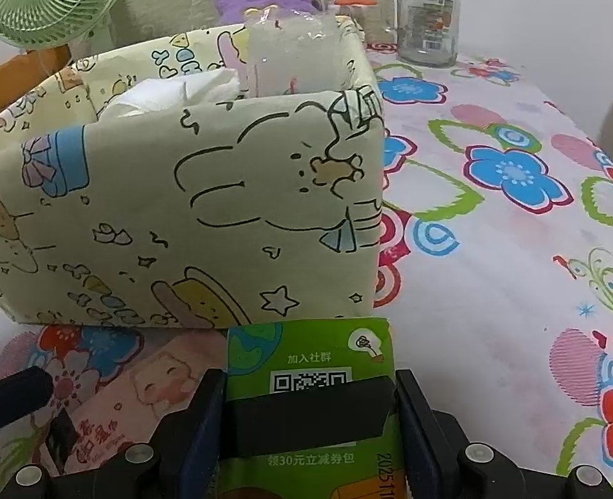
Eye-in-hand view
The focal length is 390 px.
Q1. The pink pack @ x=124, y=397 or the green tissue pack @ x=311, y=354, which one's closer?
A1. The green tissue pack

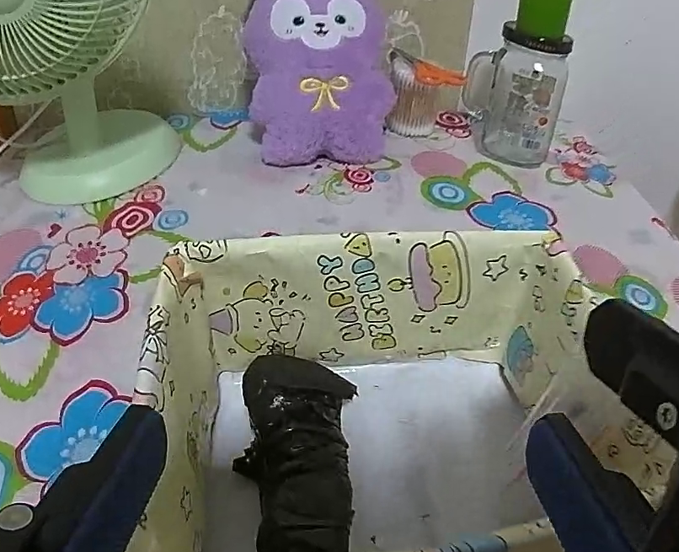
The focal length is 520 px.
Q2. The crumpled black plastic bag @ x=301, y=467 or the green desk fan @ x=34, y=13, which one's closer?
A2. The crumpled black plastic bag

